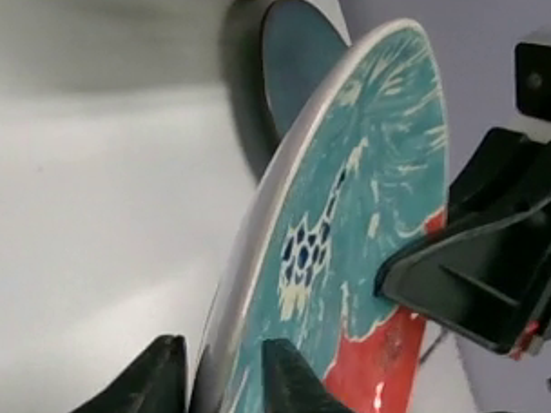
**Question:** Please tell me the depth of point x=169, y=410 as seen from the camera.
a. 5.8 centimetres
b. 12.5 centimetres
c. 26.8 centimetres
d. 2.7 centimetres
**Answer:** b

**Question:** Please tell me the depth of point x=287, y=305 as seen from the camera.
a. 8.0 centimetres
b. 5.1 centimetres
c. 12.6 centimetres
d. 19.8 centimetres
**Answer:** d

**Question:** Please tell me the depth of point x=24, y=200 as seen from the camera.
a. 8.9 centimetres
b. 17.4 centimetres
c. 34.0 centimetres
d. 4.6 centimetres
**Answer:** c

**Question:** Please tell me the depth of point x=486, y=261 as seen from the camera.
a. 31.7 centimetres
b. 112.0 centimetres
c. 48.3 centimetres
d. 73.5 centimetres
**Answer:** a

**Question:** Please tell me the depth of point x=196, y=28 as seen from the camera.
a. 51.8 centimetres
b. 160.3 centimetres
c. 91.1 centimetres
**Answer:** a

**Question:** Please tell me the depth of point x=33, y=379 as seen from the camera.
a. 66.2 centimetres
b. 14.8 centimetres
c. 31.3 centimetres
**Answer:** c

